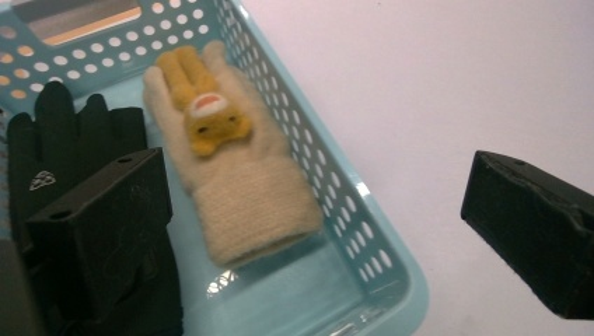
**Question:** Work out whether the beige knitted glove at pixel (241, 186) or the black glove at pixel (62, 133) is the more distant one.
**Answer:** black glove

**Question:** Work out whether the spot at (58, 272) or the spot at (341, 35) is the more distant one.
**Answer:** spot at (341, 35)

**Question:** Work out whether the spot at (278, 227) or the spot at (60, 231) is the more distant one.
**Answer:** spot at (278, 227)

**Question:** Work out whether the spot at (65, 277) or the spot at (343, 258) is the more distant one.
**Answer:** spot at (343, 258)

